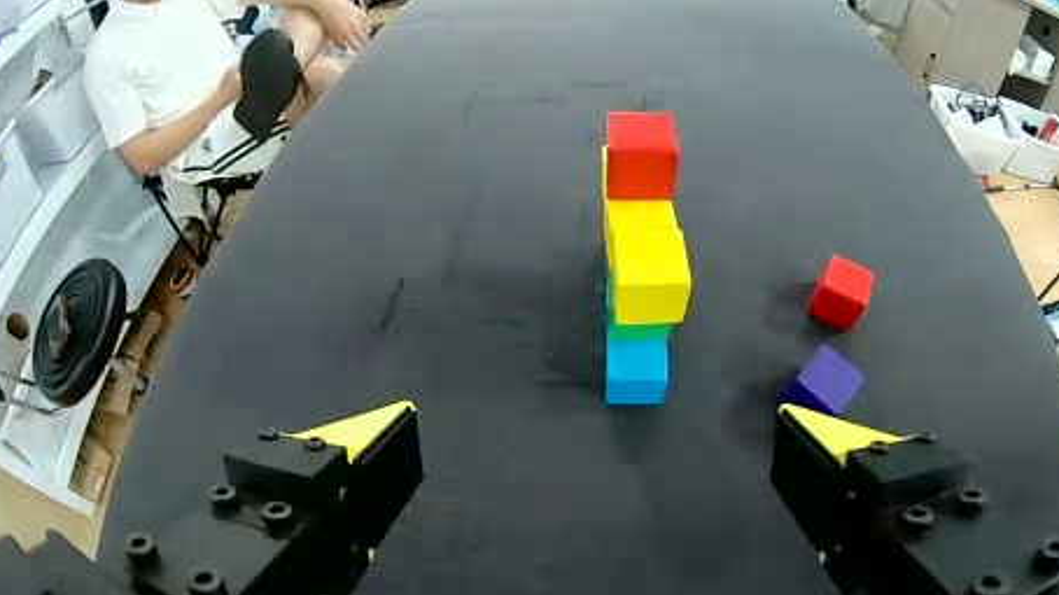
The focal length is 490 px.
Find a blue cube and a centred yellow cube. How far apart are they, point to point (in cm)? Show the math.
Blue cube: pixel (635, 360), depth ≈ 23.4 cm
Centred yellow cube: pixel (651, 267), depth ≈ 20.1 cm
Offset in the image plane ≈ 4.8 cm
Depth offset = 23.4 - 20.1 = 3.3 cm
Straight-line distance = √(offset in the image plane² + depth offset²) = √(4.8² + 3.3²) = 5.8 cm
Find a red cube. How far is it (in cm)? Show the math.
Position in the image: (642, 138)
Edges: (642, 113), (642, 199)
Span in pixels = 199 - 113 = 86 px
Real span ≈ 4.0 cm
Depth = focal length · real span / span in pixels = 490 · 4.0 / 86 = 22.8 cm
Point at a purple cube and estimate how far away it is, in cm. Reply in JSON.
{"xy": [829, 383], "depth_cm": 22.4}
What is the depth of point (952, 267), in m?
0.31
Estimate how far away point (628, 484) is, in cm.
22.1
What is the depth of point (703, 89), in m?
0.46
